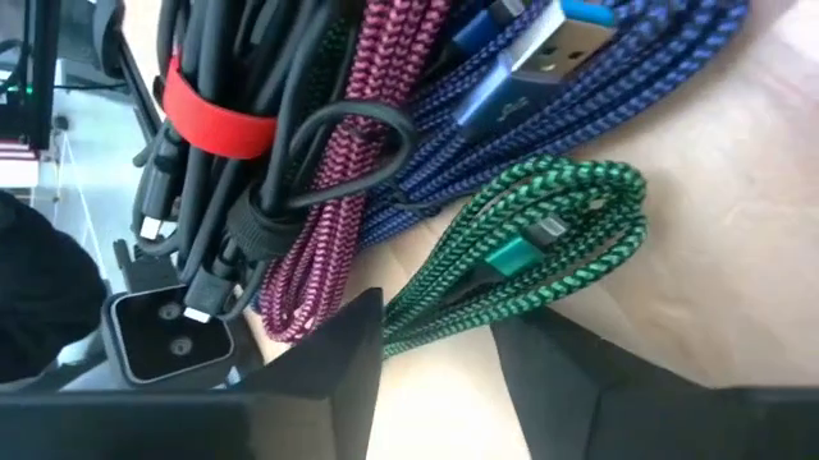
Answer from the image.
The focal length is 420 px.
Input: do i go right to grab the red strap at <211, 116>?
Output: no
Input: do i go right to grab the metal USB plug at <563, 40>?
Output: yes
